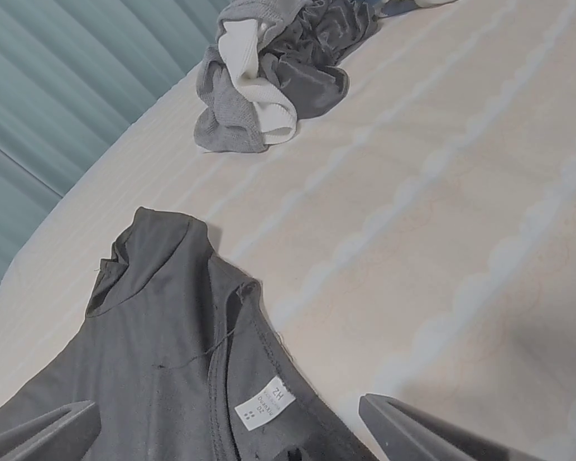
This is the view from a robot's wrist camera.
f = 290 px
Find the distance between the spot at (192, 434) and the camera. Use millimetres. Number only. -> 147
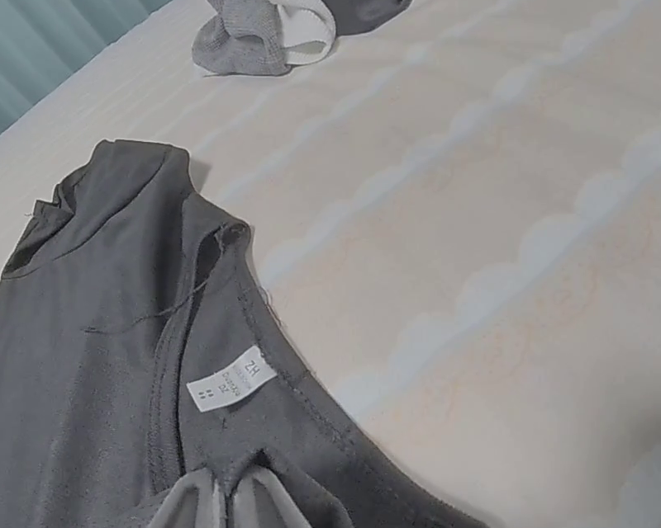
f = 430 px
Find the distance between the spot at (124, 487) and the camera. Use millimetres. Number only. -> 138
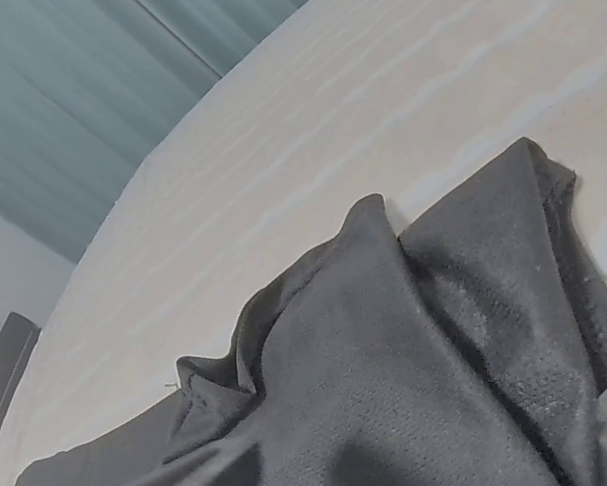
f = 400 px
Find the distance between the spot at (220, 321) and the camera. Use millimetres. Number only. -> 249
